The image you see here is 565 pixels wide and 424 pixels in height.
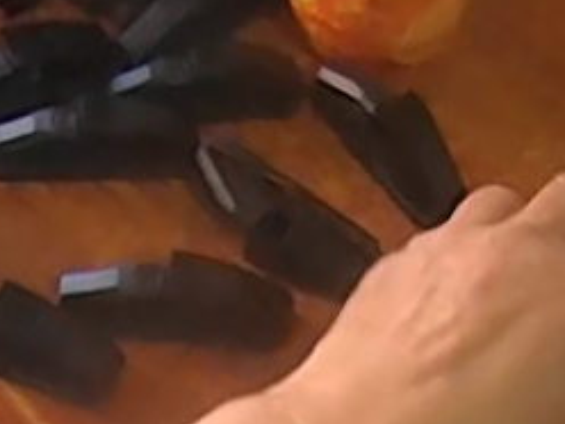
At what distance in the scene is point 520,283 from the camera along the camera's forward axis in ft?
1.139

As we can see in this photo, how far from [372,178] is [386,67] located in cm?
4.8

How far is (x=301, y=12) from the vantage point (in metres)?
0.492

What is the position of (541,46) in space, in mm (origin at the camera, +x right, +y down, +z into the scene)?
(101, -64, 528)

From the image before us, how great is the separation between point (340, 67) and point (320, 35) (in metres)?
0.014

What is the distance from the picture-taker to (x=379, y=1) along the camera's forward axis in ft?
1.549

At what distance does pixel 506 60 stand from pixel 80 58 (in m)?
0.167

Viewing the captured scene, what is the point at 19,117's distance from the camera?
443 mm

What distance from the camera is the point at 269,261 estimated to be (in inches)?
17.07

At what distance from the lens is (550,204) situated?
385mm

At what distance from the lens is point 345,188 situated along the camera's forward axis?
0.471m

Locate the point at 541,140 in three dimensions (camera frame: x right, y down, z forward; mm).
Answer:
(95, -26, 493)

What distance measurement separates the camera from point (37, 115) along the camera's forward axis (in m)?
0.442

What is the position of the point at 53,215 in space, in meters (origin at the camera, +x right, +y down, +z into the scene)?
(-0.077, 0.001, 0.436)

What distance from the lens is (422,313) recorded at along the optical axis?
0.346 metres
